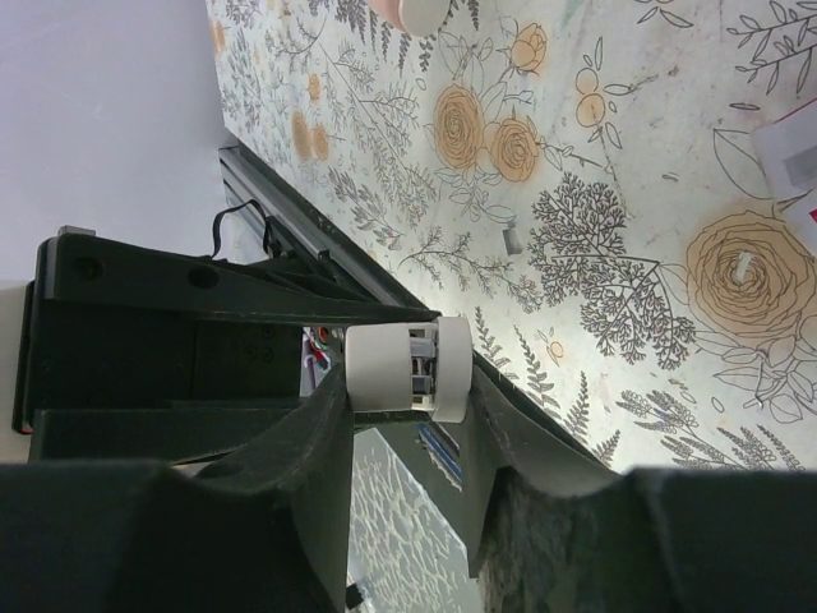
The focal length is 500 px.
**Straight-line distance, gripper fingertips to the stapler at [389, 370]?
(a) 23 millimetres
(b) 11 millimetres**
(a)

